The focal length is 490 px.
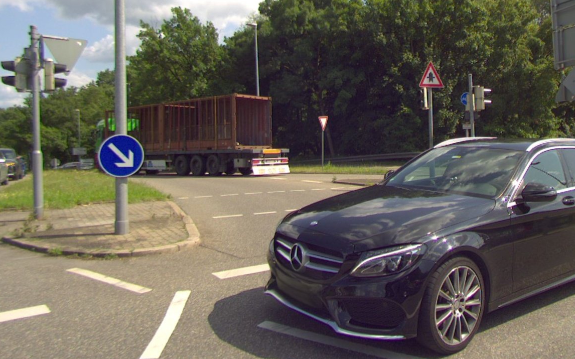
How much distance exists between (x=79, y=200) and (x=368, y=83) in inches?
918

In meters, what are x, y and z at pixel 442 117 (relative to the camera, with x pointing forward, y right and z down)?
(28.55, 9.27, -3.53)

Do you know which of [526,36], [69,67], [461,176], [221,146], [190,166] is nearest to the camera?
[461,176]

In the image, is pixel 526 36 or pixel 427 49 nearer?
pixel 427 49

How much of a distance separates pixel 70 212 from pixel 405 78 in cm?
2292

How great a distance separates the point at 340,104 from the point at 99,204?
20495 mm

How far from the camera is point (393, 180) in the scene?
5032 millimetres

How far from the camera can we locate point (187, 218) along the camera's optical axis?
8872 mm

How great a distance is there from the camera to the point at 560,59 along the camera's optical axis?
42.3ft

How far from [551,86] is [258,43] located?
59.7 ft

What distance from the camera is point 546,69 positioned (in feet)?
89.9

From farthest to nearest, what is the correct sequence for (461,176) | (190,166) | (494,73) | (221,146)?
1. (494,73)
2. (190,166)
3. (221,146)
4. (461,176)

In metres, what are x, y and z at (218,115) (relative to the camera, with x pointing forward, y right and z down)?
(28.28, -3.77, -3.49)

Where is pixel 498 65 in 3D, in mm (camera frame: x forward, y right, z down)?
(29749, 13416, -6948)

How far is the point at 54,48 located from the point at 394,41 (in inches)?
863

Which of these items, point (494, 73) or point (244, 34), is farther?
point (244, 34)

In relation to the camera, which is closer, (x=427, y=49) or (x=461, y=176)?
(x=461, y=176)

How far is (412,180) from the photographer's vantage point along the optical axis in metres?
5.16

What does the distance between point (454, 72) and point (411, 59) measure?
9.15 ft

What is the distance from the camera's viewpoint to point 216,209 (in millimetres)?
10486

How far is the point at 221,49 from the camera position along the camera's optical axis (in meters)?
36.5

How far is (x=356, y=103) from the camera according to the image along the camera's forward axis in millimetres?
34724

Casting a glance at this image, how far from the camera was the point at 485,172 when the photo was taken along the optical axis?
5.25 meters
